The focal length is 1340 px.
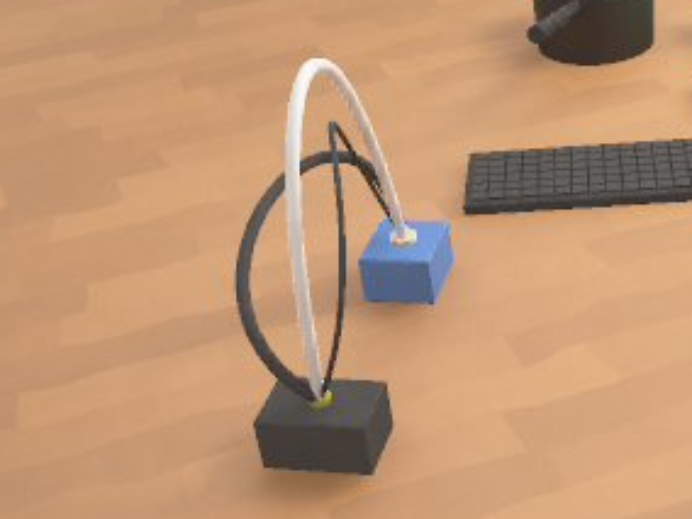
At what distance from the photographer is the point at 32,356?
1389 millimetres

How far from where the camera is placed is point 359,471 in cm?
114.7

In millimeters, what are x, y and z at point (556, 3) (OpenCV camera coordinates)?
(281, -343, 1773)

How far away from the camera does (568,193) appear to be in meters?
1.476

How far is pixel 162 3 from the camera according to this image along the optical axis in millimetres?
2242

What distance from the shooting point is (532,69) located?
1.815 m

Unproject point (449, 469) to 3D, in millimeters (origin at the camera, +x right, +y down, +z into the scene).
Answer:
(88, 178, 1138)

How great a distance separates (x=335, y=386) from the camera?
46.27 inches

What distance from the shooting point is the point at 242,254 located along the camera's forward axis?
3.751 feet

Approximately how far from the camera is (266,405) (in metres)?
1.167

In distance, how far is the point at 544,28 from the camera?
1.624 metres

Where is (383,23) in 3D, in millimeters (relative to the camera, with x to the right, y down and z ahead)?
(57, -358, 2036)
